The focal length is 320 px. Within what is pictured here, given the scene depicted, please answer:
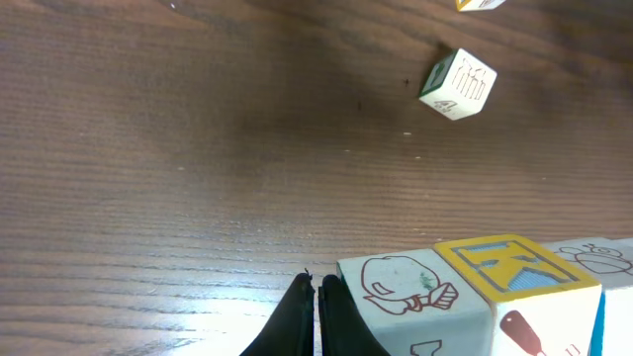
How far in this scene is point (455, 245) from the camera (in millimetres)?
104

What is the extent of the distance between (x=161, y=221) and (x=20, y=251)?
0.07 m

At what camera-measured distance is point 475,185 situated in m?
0.23

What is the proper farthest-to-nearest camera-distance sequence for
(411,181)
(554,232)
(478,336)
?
(554,232), (411,181), (478,336)

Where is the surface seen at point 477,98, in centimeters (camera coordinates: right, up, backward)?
(9.7, 4.9, -19.5)

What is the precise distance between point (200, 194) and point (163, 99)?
2.30 inches

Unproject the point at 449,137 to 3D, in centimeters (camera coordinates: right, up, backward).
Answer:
(9.2, 2.9, -22.4)

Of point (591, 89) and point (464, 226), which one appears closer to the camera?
point (464, 226)

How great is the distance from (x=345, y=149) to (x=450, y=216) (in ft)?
0.29

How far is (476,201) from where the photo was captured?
0.23 m

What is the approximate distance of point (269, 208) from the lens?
19.6 cm

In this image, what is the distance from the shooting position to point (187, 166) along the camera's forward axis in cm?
18.6

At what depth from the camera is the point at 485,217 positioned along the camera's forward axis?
229 mm

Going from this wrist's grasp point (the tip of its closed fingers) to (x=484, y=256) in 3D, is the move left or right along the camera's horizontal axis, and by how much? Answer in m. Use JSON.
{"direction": "right", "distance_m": 0.052}

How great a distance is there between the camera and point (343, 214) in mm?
206

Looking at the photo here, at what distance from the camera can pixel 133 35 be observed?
18.1cm

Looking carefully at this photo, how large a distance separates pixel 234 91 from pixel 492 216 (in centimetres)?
19.6

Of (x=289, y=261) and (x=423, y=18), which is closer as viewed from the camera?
(x=289, y=261)

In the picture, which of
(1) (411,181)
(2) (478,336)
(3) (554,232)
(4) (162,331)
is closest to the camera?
(2) (478,336)

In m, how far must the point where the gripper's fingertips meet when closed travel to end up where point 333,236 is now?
0.11

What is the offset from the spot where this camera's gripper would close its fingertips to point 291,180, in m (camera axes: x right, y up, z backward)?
(-0.015, 0.033, -0.104)

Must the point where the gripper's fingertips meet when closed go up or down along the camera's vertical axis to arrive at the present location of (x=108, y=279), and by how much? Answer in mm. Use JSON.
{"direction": "down", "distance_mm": 22}

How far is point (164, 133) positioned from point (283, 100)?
2.83 inches

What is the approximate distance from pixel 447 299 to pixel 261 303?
139 mm

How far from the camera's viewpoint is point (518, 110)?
23.6 centimetres

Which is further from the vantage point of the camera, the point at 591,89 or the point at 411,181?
the point at 591,89

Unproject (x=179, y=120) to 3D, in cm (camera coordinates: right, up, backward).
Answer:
(-8.0, 3.4, -18.6)
